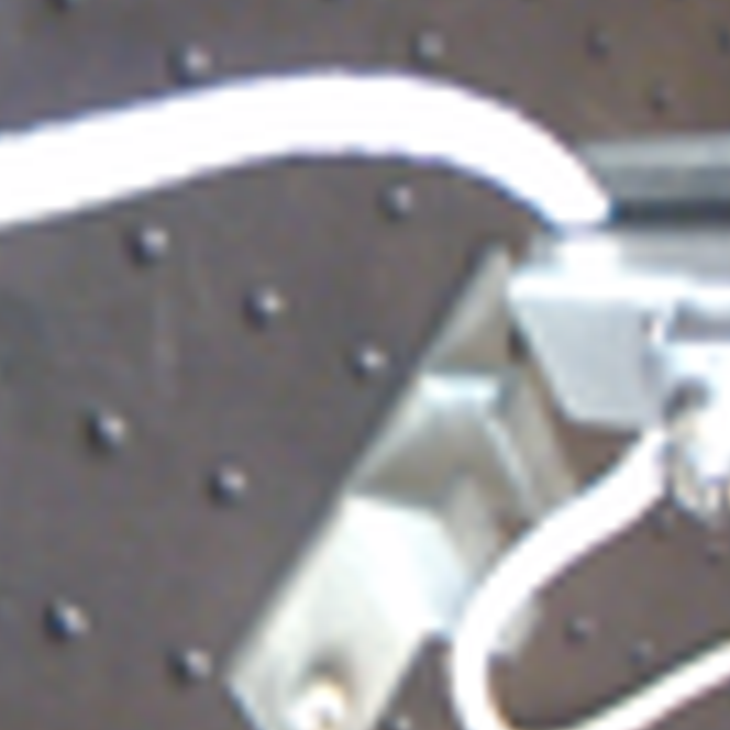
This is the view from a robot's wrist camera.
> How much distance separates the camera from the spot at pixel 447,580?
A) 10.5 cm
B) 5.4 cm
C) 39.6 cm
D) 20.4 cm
D
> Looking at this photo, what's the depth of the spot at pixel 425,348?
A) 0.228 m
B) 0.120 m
A
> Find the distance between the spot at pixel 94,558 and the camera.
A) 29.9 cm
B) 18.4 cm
B
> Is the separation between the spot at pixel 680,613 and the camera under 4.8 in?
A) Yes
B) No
B
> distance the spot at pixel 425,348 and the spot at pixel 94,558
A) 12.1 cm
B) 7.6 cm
B
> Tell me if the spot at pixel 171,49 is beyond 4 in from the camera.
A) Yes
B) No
A
